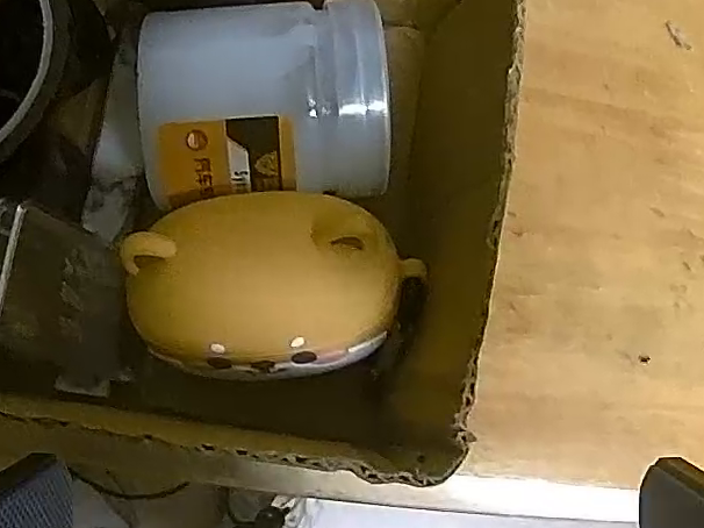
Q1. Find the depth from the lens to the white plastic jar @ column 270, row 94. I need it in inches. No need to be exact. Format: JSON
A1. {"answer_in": 8}

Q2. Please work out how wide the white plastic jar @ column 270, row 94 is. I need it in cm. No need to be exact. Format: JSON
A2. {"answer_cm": 6}

